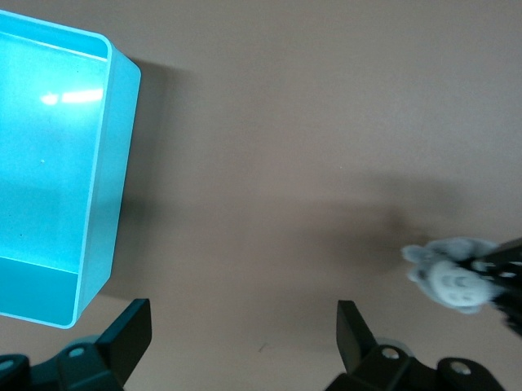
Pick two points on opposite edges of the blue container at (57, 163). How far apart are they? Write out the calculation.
True size ≈ 31.7 cm
Edges: (70, 28), (70, 327)
Size in pixels = 327 − 28 = 299 px
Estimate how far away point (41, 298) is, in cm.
39.2
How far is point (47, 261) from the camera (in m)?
0.45
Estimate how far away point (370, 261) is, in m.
0.45
